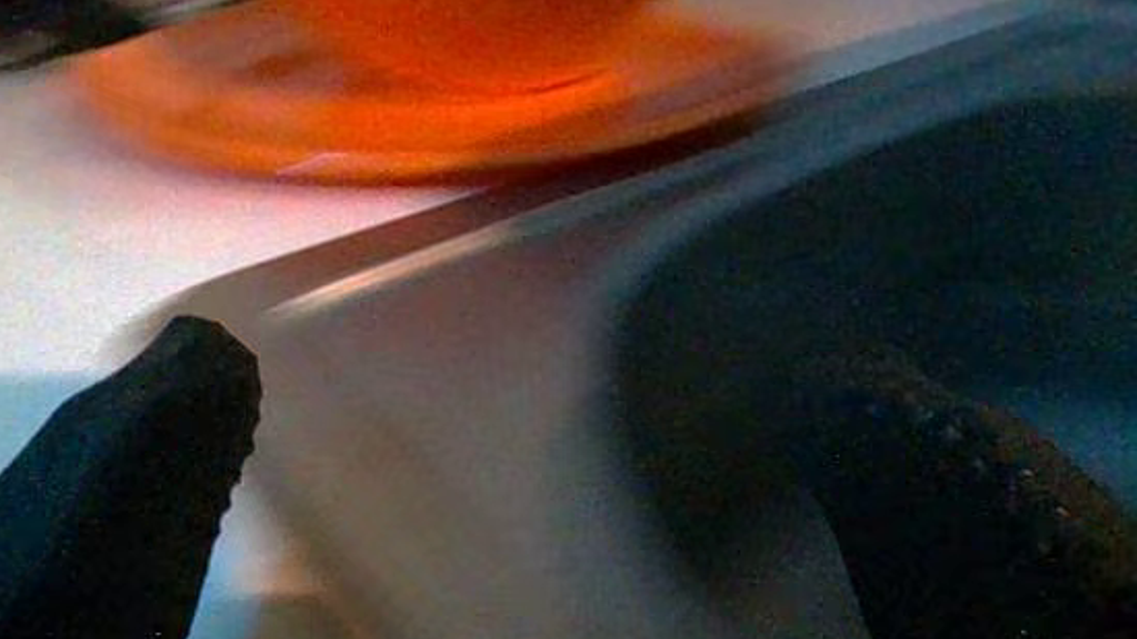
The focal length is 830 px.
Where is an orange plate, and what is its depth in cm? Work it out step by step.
Pixel: (230, 89)
Endpoints: (79, 86), (761, 102)
Apparent size = √((761 - 79)² + (102 - 86)²) = 682 px
Real size ≈ 19.8 cm
Depth = focal length × real size / apparent size = 830 × 19.8 / 682 = 24.1 cm
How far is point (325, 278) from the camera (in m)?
0.169
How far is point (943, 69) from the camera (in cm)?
28.1
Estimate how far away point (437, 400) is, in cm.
13.3
